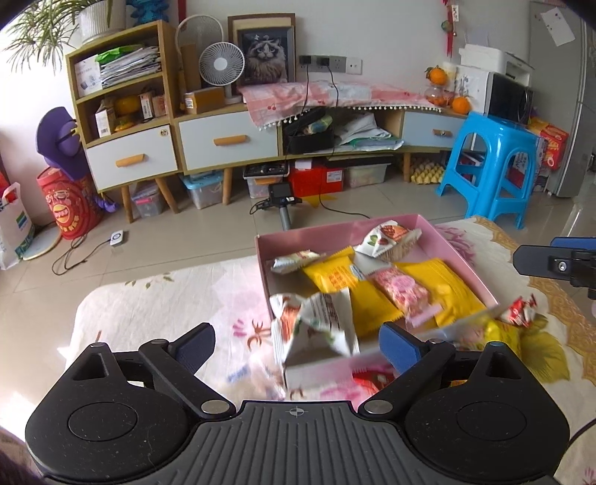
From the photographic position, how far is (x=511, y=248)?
0.402 m

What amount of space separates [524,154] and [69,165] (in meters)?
2.367

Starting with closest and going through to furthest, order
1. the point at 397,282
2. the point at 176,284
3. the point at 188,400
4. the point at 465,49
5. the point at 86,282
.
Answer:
the point at 188,400, the point at 397,282, the point at 176,284, the point at 86,282, the point at 465,49

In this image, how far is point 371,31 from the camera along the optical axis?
969 mm

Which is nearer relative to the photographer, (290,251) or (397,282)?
(397,282)

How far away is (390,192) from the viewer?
1206 mm

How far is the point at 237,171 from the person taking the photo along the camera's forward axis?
3.650 feet

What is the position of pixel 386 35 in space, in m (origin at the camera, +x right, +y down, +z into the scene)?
(0.430, -1.091, 0.986)

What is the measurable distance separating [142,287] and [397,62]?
145.9cm

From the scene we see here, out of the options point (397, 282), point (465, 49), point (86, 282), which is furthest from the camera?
point (465, 49)

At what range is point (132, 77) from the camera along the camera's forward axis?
671mm

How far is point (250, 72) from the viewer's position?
99.1cm

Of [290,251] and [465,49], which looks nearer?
[290,251]

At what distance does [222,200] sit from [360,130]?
0.658 m

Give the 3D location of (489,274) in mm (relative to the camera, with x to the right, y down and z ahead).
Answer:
(293, 25, 353)

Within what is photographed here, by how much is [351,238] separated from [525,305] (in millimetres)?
268

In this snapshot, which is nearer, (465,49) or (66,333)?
(66,333)

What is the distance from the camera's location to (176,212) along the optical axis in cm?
109.3

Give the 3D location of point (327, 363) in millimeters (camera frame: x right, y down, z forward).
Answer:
(25, 88, 220)

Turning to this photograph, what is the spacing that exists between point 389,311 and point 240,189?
1.026 metres

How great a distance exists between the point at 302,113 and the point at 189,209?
0.614 meters

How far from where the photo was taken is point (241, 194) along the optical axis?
117.9 centimetres

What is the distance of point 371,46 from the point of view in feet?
3.361
